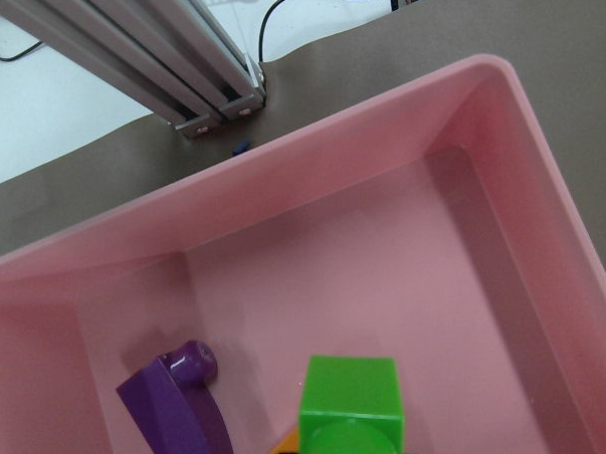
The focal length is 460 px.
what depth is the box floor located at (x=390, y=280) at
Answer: 30.0 cm
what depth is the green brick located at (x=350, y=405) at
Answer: 13.8 cm
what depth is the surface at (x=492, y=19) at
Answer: 30.4 cm
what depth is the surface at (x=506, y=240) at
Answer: 28.6 cm
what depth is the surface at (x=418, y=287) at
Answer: 29.5 cm
